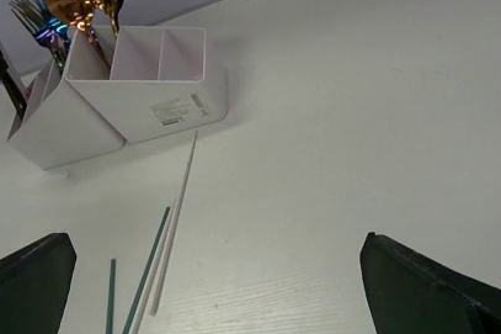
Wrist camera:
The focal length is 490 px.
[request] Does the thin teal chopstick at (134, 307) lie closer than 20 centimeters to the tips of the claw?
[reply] No.
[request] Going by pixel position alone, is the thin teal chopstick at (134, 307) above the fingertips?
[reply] No.
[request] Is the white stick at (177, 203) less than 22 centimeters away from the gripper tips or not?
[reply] No.
